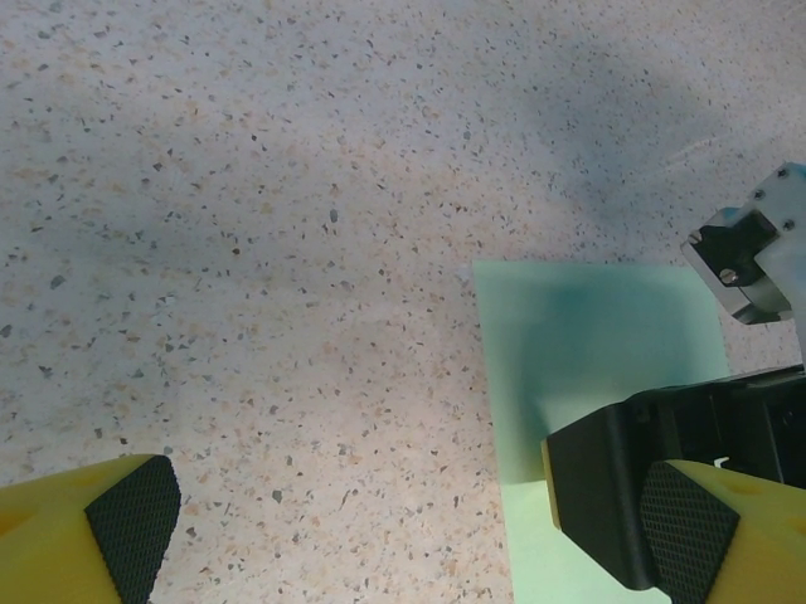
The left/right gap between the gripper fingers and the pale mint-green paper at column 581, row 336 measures 8.6 cm to the right.
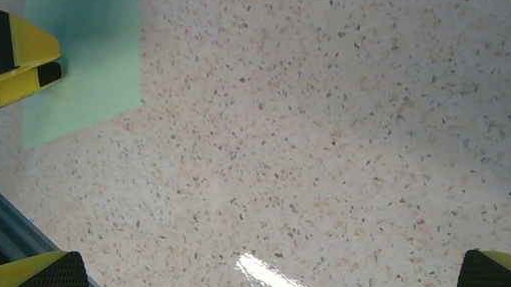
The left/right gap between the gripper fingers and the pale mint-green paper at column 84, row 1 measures 17.9 cm to the left.
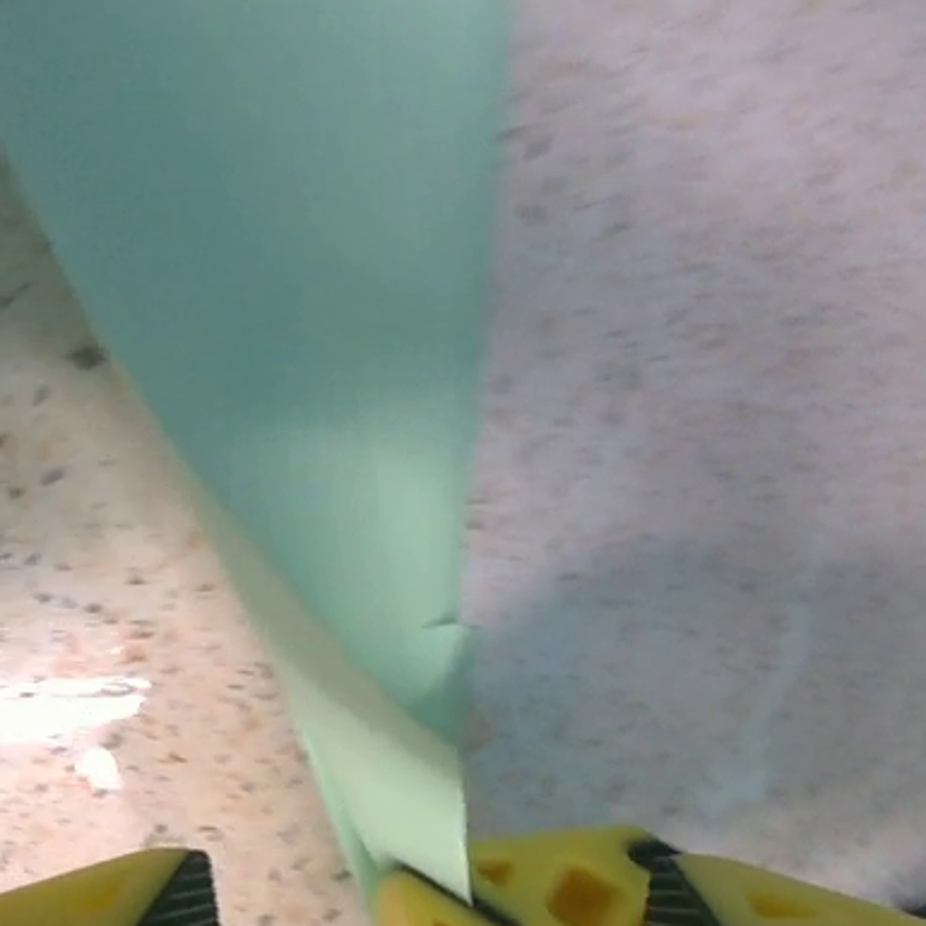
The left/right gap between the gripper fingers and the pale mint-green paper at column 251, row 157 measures 2.5 cm to the left.
